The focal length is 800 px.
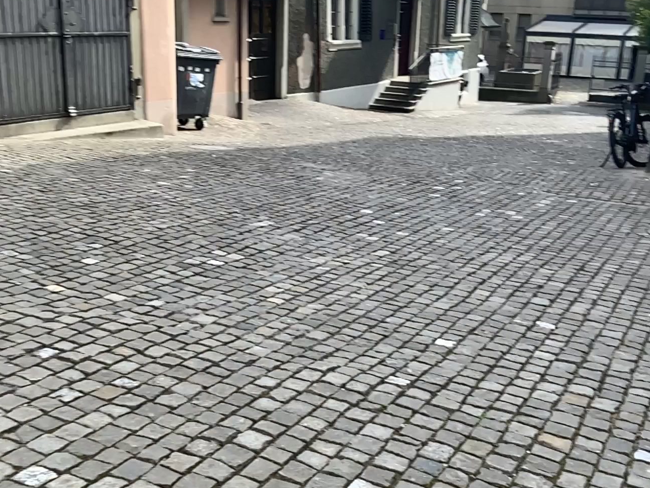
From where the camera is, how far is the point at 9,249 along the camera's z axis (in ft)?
16.3

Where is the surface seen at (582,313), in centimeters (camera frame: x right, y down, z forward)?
(146, 39, 454)

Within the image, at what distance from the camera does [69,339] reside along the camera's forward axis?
3561 mm

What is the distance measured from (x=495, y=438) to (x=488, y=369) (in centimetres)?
69

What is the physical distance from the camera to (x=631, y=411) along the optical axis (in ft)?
10.8

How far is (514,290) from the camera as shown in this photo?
16.0 feet

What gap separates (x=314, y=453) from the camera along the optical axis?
273 centimetres

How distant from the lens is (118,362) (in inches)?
132

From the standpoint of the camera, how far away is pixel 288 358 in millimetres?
3542

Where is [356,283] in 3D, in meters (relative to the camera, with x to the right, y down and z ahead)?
(0.19, 0.23, 4.79)

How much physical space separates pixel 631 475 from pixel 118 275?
9.66 ft

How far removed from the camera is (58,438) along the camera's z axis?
2.70m

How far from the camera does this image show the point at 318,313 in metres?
4.19

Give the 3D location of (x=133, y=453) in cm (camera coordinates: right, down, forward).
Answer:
(-63, 69, 264)

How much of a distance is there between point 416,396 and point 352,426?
42 centimetres
